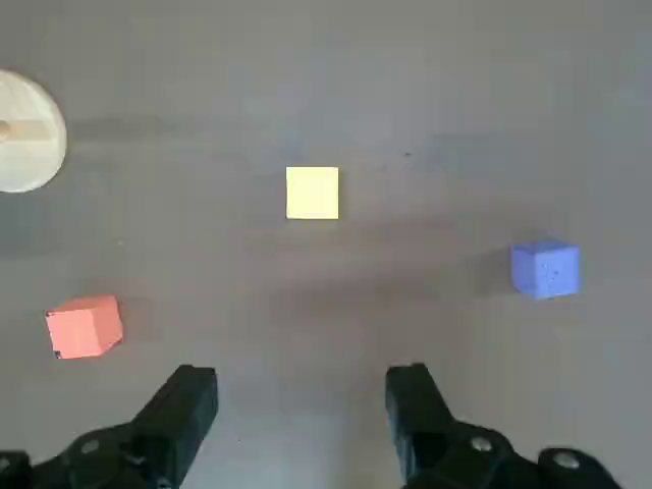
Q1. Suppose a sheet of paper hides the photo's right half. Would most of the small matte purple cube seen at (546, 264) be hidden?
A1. Yes.

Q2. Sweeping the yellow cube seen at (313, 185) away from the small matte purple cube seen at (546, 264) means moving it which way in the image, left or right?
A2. Left.

